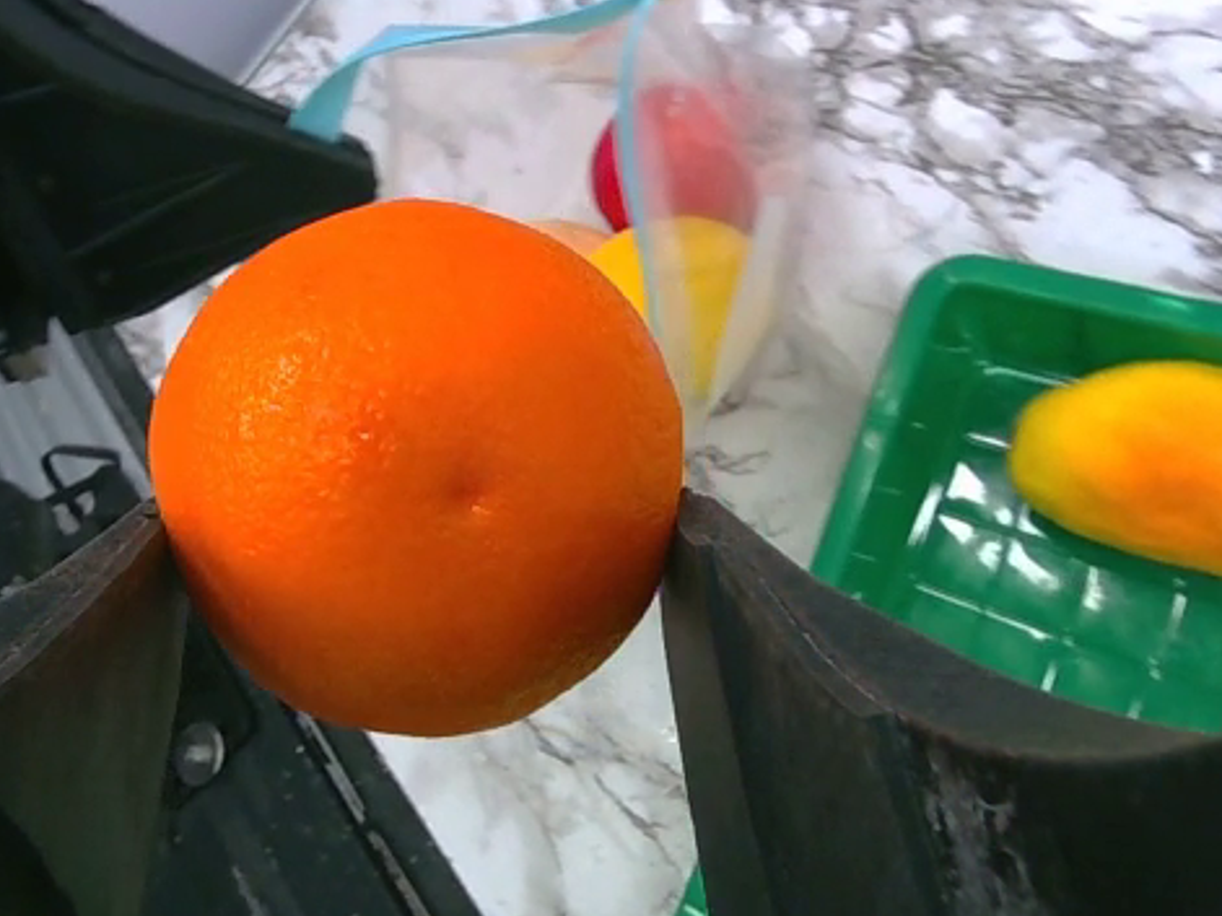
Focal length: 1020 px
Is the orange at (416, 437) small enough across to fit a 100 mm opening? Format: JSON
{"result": true}
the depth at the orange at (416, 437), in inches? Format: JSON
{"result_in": 4.5}
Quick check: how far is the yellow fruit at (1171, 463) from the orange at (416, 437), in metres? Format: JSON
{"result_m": 0.268}
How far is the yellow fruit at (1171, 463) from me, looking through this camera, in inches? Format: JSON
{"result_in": 11.3}
